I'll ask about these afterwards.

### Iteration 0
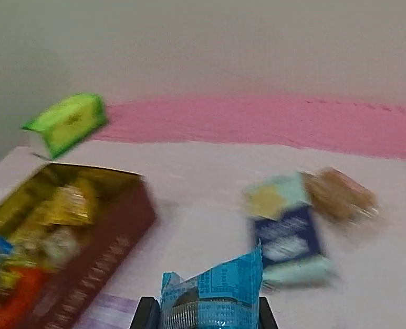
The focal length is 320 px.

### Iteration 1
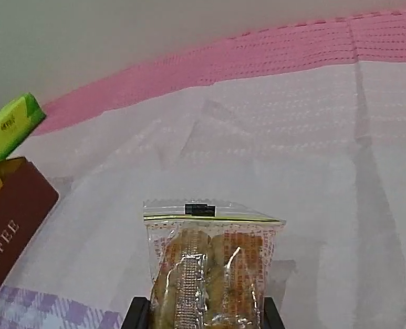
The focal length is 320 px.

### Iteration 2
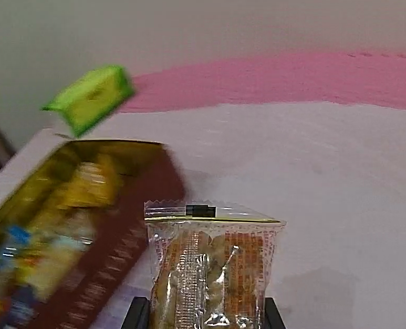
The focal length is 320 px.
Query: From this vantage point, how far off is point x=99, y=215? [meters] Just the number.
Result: 0.281
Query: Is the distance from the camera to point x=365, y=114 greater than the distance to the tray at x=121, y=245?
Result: yes
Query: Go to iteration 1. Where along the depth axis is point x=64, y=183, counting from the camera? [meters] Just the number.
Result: 0.291
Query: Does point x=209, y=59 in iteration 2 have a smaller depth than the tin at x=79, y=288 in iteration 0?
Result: no
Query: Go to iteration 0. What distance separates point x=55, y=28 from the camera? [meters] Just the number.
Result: 0.580
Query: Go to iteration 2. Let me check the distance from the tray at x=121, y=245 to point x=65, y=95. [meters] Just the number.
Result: 0.351
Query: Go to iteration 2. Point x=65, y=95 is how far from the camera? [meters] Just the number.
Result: 0.478
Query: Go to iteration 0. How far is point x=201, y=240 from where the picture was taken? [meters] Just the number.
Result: 0.282
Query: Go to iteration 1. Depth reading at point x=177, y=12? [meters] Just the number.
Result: 0.430
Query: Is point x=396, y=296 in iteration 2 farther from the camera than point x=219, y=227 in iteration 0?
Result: no
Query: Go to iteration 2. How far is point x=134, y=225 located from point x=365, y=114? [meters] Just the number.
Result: 0.239
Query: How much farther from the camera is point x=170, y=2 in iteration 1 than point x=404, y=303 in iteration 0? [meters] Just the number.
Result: 0.234
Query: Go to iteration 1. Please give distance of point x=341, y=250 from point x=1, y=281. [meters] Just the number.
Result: 0.246
